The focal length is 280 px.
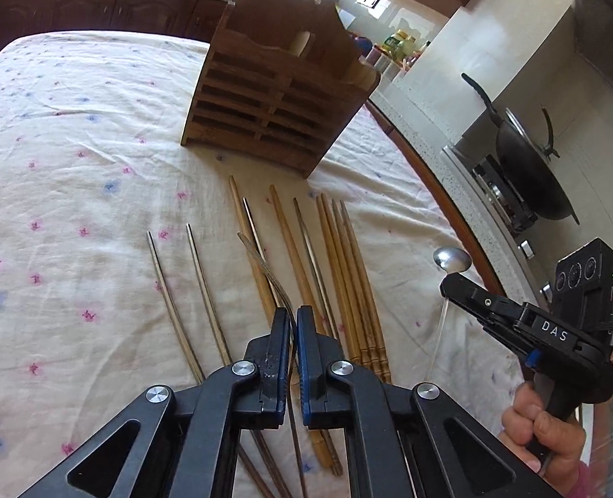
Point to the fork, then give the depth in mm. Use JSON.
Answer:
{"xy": [265, 270], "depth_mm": 199}

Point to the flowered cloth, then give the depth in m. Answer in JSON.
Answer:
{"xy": [54, 173], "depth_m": 0.141}

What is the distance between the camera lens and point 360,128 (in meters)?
0.492

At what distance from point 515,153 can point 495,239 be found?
0.292 meters

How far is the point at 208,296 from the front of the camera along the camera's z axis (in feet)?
0.542

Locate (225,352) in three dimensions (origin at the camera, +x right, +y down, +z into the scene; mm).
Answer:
(-47, 61, 151)

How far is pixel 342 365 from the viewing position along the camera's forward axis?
0.086m

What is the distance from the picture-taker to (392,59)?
35.77 inches

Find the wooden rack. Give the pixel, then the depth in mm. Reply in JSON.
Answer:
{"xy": [276, 96], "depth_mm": 213}

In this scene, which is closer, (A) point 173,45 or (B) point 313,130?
(B) point 313,130

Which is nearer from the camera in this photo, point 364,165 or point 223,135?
point 223,135

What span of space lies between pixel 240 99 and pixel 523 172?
0.659 m

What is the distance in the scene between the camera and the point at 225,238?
0.199m

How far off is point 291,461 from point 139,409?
0.115 metres

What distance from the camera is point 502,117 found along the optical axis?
64.8 cm

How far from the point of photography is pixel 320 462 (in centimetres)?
13.8

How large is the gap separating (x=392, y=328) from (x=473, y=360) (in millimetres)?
151

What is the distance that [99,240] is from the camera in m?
0.143

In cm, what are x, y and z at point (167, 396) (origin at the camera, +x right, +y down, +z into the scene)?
(-4.0, 4.4, 6.6)

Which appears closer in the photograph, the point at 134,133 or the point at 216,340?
the point at 216,340

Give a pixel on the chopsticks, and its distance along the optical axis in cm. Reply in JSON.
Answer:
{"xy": [351, 263], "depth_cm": 25.1}
